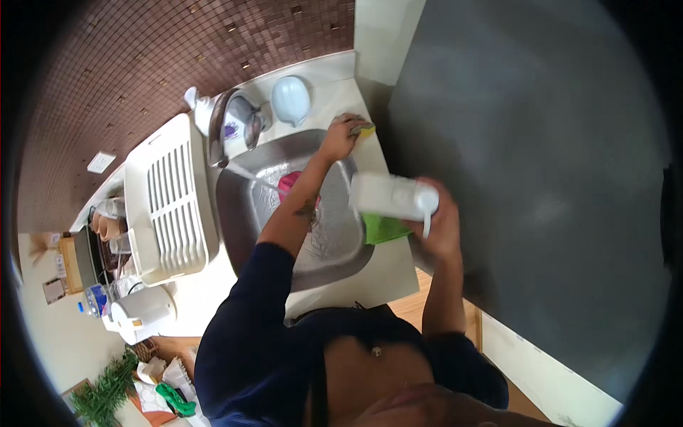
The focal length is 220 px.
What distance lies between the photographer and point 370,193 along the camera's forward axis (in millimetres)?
295

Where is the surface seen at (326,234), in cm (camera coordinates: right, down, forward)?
(-5.5, 4.8, 70.1)

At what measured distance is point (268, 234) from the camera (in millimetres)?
360

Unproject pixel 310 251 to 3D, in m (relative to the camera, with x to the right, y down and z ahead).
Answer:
(-0.108, 0.108, 0.712)

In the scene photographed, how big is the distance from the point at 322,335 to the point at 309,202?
23.0 centimetres

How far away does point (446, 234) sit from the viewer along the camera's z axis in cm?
28.4

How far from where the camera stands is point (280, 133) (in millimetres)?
508

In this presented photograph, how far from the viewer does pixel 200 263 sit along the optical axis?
1.471 feet

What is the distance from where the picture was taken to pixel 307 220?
1.300 ft

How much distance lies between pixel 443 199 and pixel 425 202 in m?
0.076

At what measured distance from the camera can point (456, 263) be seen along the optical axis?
297 mm

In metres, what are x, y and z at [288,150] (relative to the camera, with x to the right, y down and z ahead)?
(-0.182, -0.226, 0.686)

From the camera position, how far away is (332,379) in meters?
0.174

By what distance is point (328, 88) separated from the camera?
49.2 centimetres
